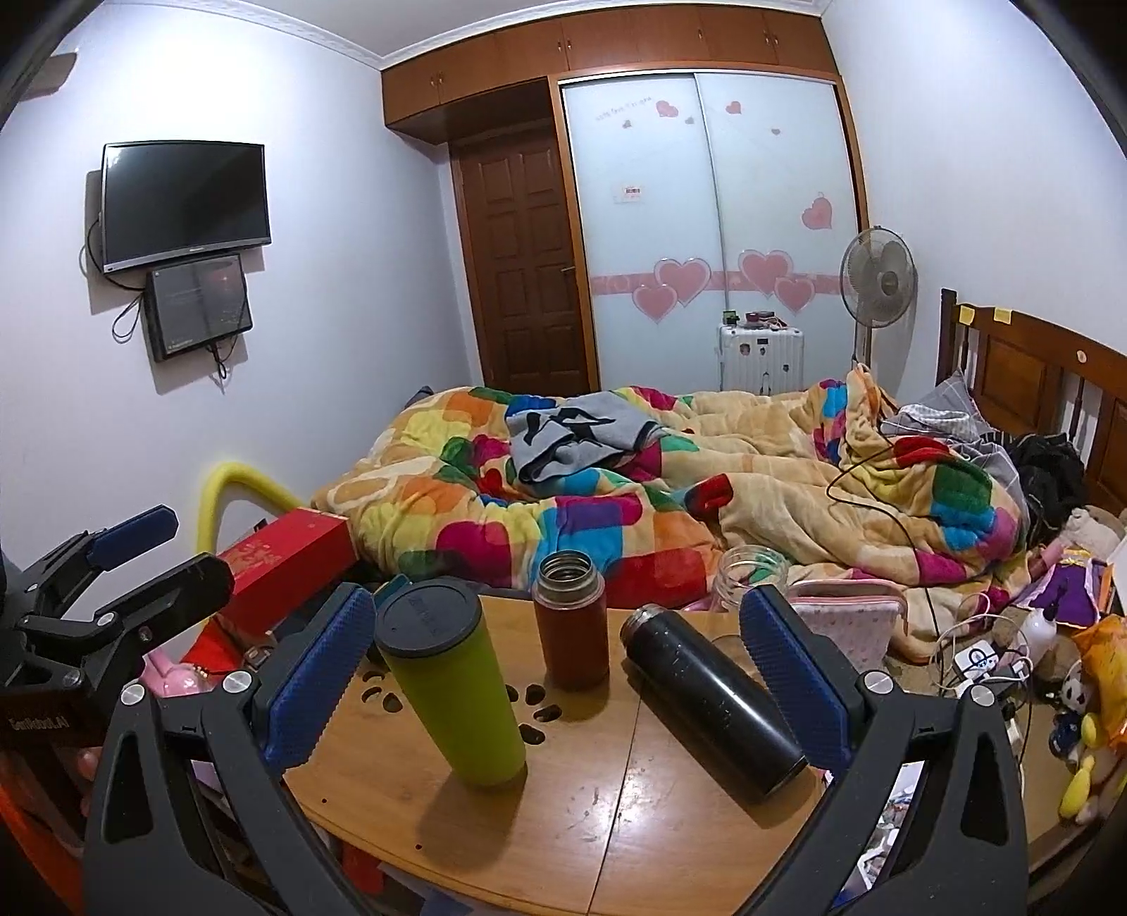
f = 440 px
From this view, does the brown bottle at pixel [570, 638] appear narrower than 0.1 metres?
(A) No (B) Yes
B
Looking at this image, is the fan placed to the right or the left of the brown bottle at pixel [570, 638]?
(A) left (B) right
B
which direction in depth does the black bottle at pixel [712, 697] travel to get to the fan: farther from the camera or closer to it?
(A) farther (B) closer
A
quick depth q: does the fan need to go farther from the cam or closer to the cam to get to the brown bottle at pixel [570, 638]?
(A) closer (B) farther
A
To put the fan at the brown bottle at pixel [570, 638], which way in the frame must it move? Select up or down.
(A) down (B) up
A
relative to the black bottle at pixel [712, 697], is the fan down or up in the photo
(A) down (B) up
B
